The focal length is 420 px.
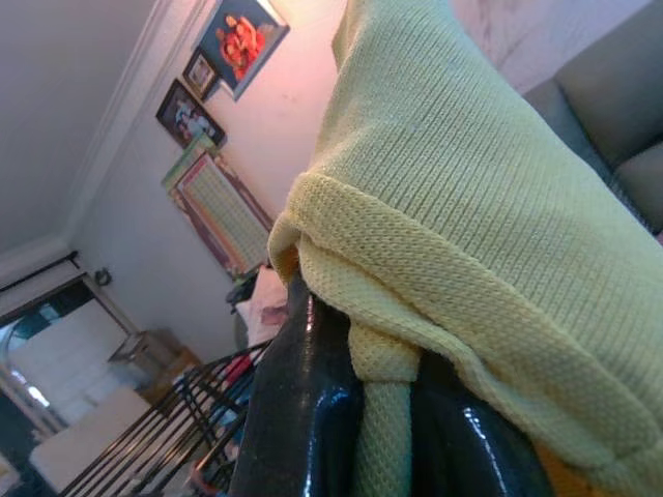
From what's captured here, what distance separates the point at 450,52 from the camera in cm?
8.9

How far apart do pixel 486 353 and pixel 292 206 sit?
0.042 m

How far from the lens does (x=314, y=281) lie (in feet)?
0.225

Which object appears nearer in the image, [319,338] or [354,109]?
[319,338]

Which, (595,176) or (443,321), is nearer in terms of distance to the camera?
(443,321)

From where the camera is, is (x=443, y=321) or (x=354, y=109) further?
(x=354, y=109)

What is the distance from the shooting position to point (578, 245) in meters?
0.070

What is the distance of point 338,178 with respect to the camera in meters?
0.074

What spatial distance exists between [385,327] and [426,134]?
40 mm

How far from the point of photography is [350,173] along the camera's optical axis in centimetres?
7.4

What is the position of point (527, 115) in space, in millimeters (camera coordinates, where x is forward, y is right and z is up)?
(85, 40, 27)

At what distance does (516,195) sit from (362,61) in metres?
0.050

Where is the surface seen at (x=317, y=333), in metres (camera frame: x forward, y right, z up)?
(0.062, -0.002, -0.013)

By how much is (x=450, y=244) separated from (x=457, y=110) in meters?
0.035

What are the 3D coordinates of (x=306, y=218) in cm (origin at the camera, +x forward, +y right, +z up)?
(7.3, -0.5, 0.5)

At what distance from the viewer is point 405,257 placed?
0.206 feet

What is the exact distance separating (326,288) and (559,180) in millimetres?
49

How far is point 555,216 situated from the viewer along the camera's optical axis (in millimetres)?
73

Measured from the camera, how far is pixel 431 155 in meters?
0.076

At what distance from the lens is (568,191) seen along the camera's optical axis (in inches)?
3.00
